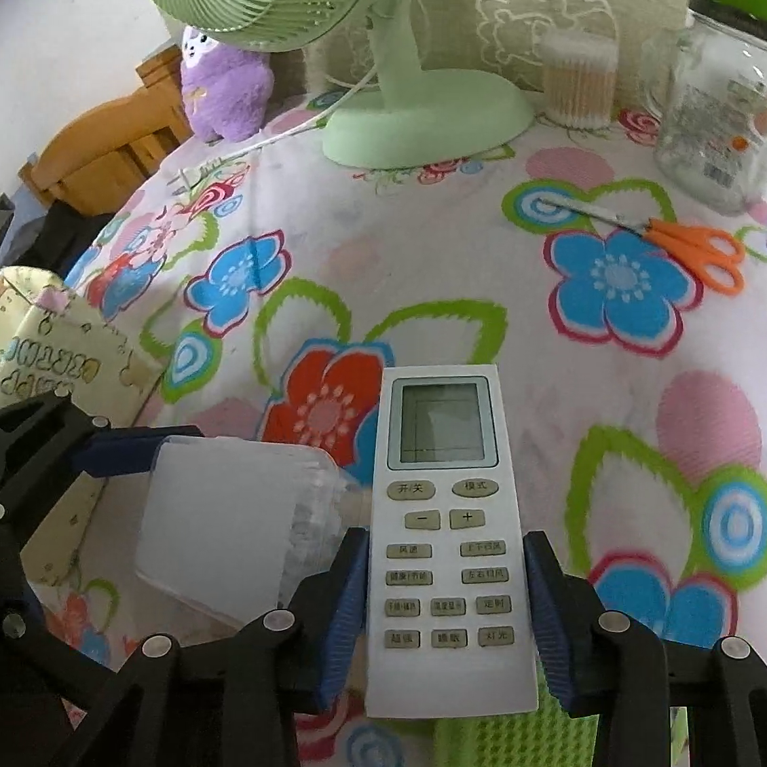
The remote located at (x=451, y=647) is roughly 4.2 cm across.
